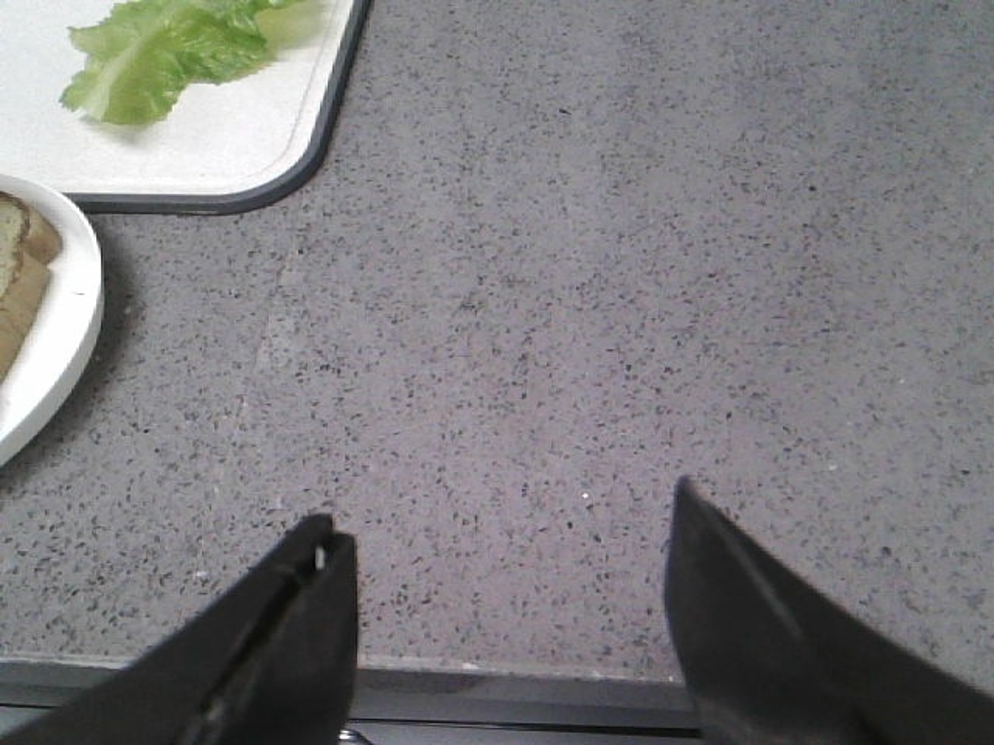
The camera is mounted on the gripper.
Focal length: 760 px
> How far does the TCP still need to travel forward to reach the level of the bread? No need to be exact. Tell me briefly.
Looks like 224 mm.
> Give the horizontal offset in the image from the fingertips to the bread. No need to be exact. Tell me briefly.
Maybe 201 mm left.
